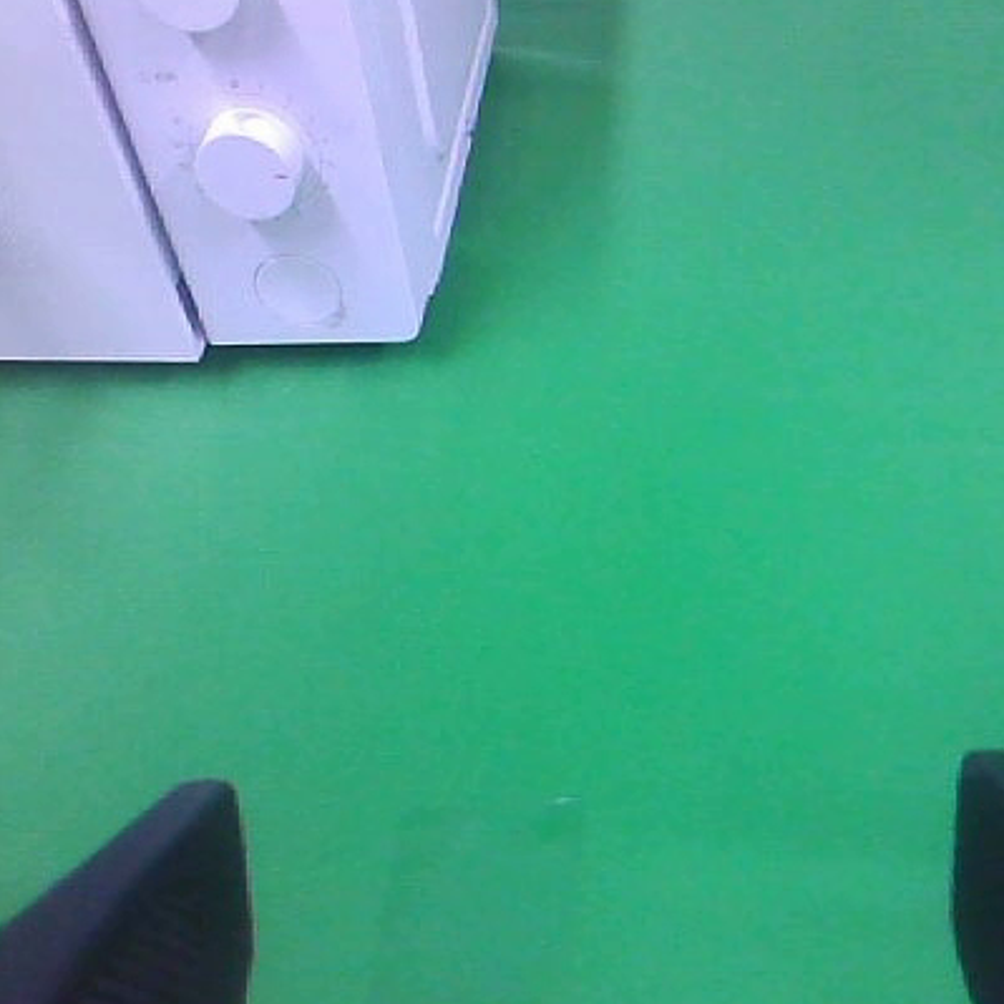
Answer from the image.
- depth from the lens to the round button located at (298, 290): 51.0 cm
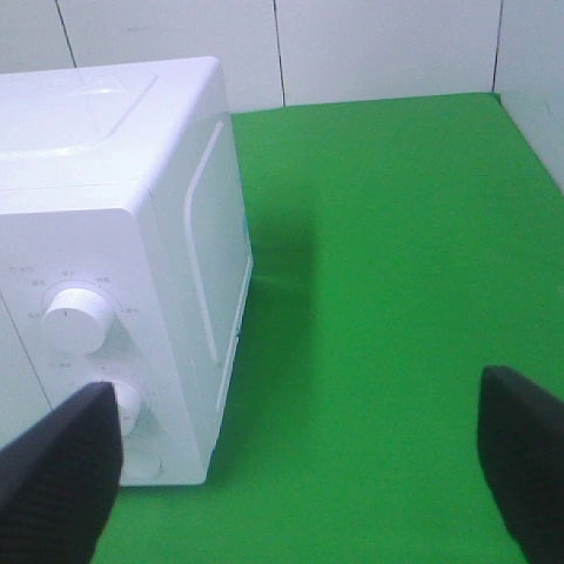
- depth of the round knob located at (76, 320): 33.3 cm
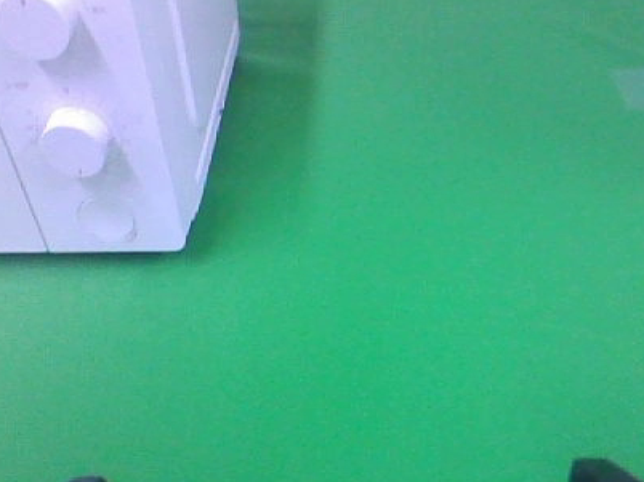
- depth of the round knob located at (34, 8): 39.3 cm
